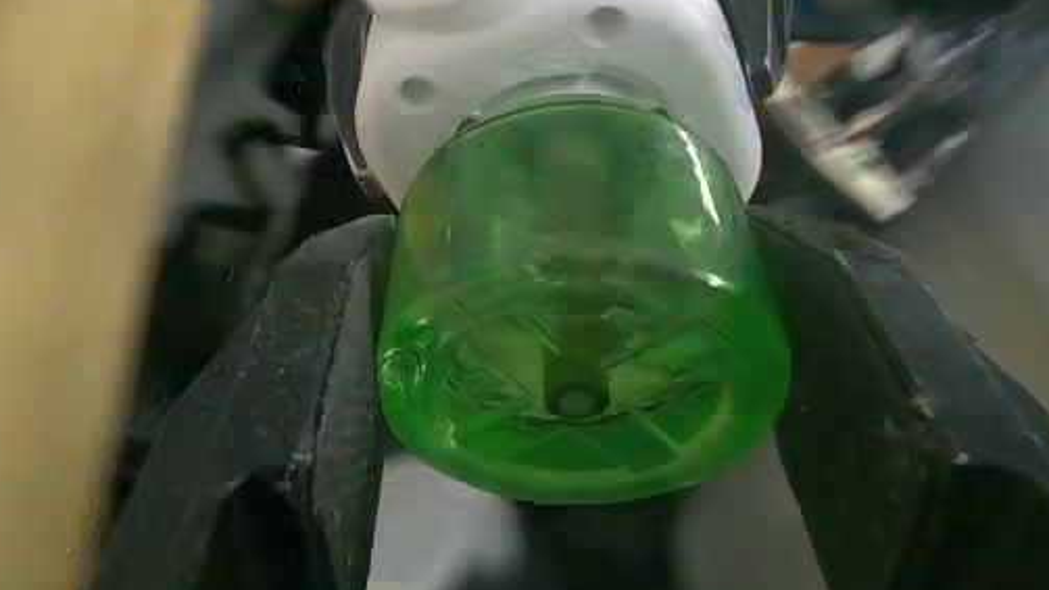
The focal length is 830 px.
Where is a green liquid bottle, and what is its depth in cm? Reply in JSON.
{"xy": [587, 349], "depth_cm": 8.0}
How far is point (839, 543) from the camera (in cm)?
7.2
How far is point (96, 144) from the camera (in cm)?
41.4
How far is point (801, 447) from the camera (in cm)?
8.0
